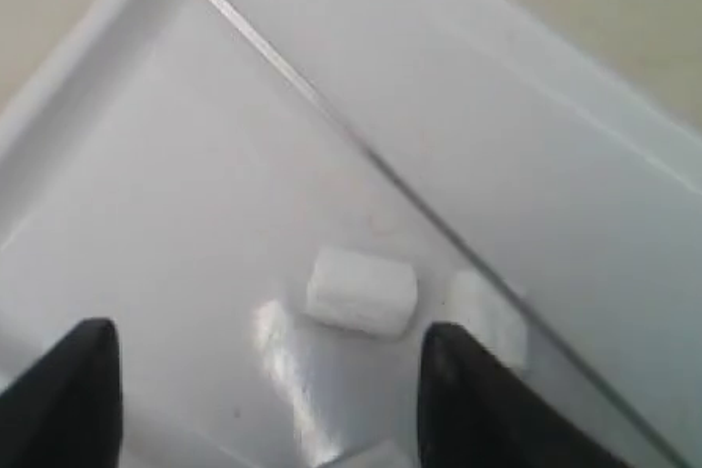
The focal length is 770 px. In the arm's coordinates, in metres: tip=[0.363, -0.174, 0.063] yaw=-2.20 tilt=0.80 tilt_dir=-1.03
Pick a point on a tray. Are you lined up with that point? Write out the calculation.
Tray: pixel (154, 189)
Where the gripper would land, going straight down: (156, 405)
Error right in the picture ≈ -0.002 m
Error up in the picture ≈ 0.055 m
Picture right, in the arm's axes = (cos(yaw), sin(yaw)) = (cos(-2.20), sin(-2.20)) = (-0.589, -0.808)
Picture up, in the arm's axes = (-sin(yaw), cos(yaw)) = (0.808, -0.589)
Move = error right × picture right + error up × picture up = -0.002 × (-0.589, -0.808) + 0.055 × (0.808, -0.589) = (0.046, -0.031) m
New position = tip + move = (0.363, -0.174) + (0.046, -0.031) = (0.409, -0.205) m
Length of the move = √(0.046² + (-0.031)²) = 0.055 m
Lined up (within 0.02 m)? 0.055 ≥ 0.02, so no
